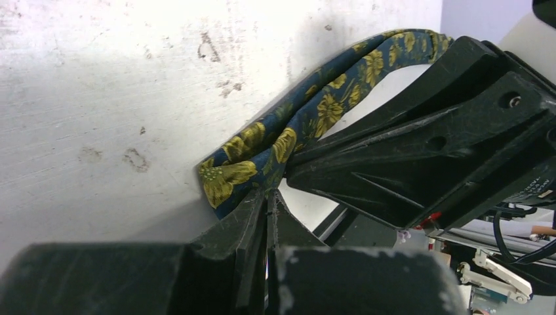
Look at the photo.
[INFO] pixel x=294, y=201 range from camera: 21 cm.
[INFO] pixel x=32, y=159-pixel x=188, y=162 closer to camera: Pixel x=32, y=159.
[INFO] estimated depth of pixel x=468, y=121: 13 cm.
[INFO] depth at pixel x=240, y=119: 15 cm.
